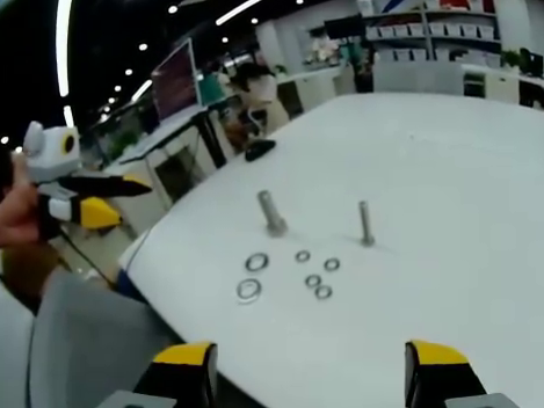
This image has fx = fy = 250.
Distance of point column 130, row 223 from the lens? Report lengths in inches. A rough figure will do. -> about 85 inches
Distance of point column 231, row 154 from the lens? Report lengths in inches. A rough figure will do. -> about 100 inches
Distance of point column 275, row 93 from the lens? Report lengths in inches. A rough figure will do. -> about 86 inches
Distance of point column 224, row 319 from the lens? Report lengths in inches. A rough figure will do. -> about 10 inches
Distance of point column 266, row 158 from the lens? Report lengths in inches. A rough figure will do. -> about 26 inches
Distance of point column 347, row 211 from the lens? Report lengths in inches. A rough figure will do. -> about 14 inches
